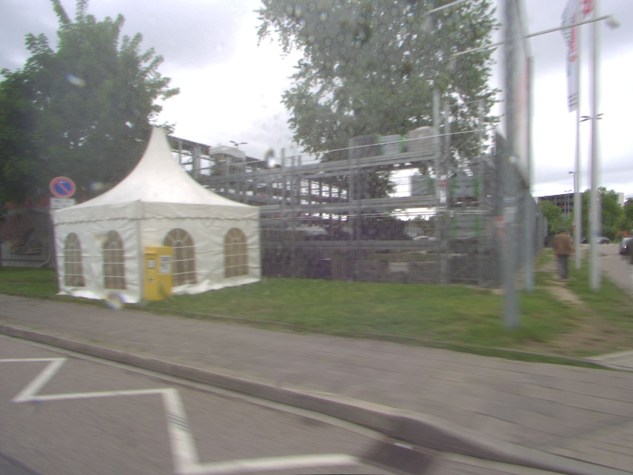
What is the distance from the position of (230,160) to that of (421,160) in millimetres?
8931

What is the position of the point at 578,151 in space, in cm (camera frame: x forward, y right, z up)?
(1588, 1107, 350)

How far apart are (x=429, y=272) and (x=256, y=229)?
548 centimetres

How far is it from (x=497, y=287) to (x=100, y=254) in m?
10.2

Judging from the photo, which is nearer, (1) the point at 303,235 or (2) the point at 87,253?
(2) the point at 87,253

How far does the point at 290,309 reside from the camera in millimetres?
7948

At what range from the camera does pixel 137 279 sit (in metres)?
9.37

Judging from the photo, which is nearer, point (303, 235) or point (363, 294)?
point (363, 294)

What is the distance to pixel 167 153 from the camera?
38.8 ft

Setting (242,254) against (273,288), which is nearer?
(273,288)

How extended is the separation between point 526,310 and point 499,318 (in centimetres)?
77

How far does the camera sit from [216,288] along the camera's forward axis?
11.1 metres

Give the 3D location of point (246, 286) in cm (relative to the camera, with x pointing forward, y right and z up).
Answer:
(1160, -205, -139)

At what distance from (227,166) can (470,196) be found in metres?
8.86

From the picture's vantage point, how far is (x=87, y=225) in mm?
10595

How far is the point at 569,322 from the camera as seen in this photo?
6.08m

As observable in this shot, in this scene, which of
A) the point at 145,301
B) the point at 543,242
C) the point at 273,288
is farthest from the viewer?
the point at 543,242

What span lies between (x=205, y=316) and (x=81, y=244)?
6.65 metres

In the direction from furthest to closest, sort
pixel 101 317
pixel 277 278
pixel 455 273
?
pixel 277 278 → pixel 455 273 → pixel 101 317

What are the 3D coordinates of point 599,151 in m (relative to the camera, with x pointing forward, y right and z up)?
(9.11, 6.89, 2.01)

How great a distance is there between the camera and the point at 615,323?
6.43 metres

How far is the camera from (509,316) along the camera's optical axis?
214 inches

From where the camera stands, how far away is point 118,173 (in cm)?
1515
